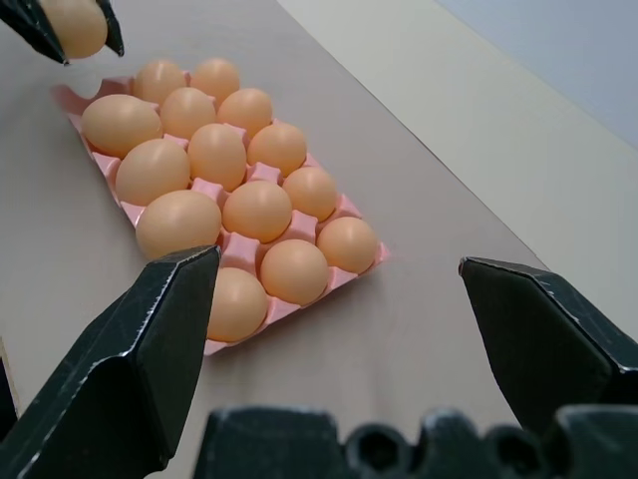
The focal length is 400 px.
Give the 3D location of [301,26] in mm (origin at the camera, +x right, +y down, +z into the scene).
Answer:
(-18, -294, 542)

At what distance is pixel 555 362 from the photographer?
0.07 meters

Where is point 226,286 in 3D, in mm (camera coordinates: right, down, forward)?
(-44, 24, 199)

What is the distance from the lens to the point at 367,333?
0.25 m

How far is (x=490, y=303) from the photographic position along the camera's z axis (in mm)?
88

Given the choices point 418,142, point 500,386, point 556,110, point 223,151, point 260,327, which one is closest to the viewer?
point 500,386

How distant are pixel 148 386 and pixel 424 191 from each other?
34.0cm

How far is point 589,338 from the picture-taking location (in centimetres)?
6.1

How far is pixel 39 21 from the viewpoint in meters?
0.22

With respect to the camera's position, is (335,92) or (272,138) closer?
(272,138)

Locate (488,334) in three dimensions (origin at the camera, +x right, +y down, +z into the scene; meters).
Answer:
(0.040, 0.022, 0.089)

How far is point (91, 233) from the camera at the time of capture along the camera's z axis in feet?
0.81

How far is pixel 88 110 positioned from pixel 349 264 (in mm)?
193

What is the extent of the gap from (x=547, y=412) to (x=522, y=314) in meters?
0.02

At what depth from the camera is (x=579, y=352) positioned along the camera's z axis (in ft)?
0.20

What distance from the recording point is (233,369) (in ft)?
0.69

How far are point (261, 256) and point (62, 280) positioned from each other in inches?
4.47

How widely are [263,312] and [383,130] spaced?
0.927 feet

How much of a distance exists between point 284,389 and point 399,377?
0.225ft

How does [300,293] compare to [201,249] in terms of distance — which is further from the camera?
[300,293]

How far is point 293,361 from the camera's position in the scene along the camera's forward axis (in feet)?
0.73

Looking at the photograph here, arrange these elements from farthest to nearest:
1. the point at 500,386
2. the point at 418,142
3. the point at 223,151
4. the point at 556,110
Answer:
the point at 556,110
the point at 418,142
the point at 223,151
the point at 500,386

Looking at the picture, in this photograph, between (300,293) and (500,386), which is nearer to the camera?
(500,386)
